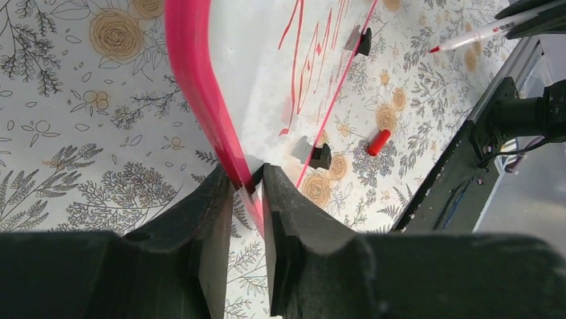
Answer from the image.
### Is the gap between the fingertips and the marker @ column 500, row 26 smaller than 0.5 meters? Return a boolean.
true

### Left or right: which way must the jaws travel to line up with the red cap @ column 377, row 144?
right

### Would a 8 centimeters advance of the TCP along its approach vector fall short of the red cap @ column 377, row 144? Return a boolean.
true

